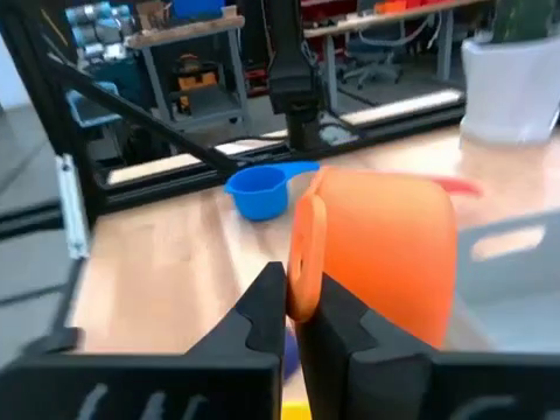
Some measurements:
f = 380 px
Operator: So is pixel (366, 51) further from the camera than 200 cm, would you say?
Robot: Yes.
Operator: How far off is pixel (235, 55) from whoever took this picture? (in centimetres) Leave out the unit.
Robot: 239.7
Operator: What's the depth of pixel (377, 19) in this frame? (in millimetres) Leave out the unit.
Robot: 2965
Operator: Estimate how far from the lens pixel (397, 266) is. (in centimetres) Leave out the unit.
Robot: 12.2
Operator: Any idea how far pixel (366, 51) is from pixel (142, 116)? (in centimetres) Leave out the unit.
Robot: 340.1
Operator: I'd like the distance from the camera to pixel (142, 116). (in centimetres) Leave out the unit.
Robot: 51.2
